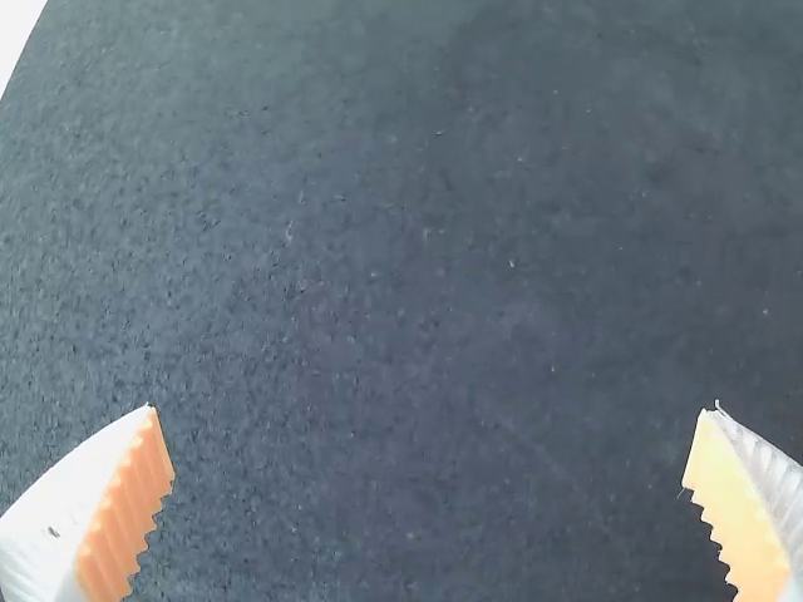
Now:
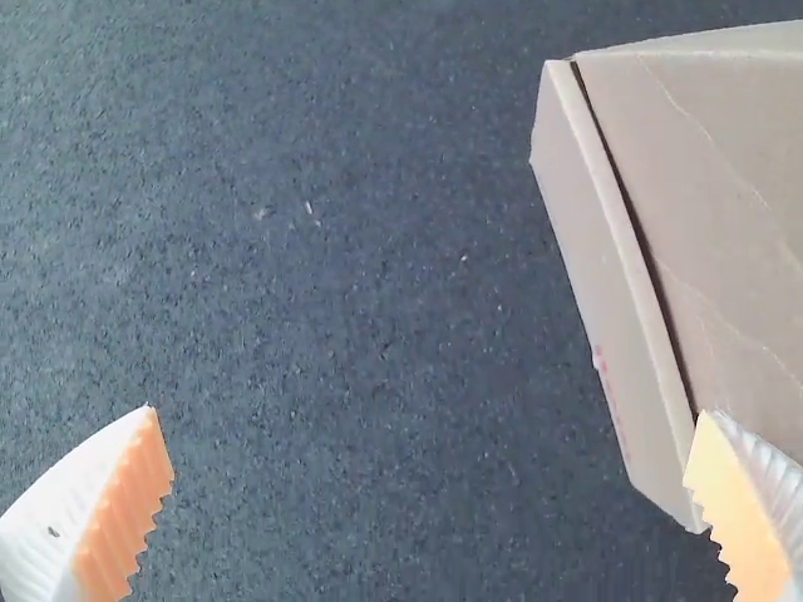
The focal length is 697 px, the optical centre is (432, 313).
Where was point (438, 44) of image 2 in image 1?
[655, 507]
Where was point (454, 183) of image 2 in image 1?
out of view
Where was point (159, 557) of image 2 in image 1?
out of view
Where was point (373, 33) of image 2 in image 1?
[595, 480]
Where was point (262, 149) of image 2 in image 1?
[459, 585]
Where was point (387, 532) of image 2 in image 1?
out of view
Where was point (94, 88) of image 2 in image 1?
[257, 429]
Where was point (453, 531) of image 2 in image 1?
out of view
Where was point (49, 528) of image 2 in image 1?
on the gripper
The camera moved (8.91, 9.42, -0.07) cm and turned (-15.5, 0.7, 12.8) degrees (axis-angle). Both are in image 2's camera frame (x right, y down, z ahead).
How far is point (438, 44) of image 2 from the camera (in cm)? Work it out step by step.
In image 1: (655, 507)
Lens distortion: too large to triangulate
Depth by eye ~ 26.0 cm
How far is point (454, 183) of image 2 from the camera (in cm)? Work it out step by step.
In image 1: out of view, so can't triangulate
Depth by eye ~ 25.3 cm
